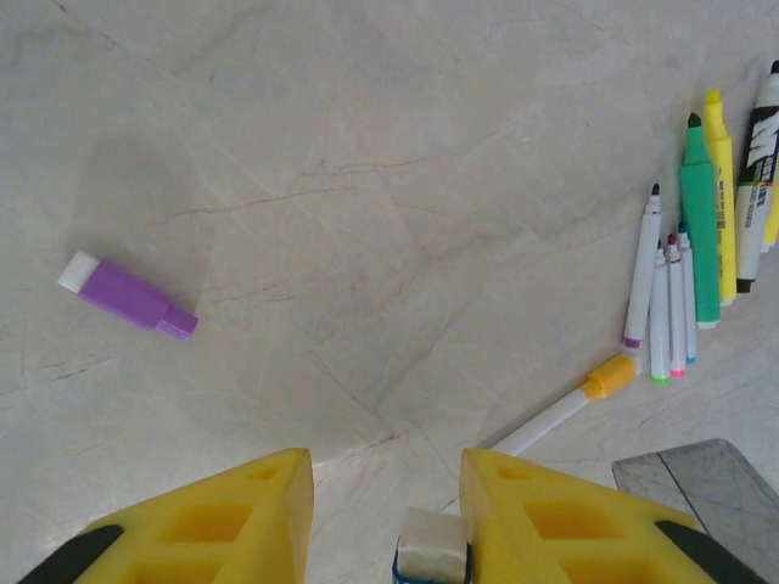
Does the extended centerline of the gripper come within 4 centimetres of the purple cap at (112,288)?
no
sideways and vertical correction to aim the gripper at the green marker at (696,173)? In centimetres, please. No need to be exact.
17 centimetres right and 2 centimetres up in the gripper's own frame.
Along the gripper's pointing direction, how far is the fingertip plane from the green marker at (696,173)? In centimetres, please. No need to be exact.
About 19 centimetres along the axis.
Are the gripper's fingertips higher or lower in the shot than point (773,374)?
The gripper's fingertips are lower in the shot.
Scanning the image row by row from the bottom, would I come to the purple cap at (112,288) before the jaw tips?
No.
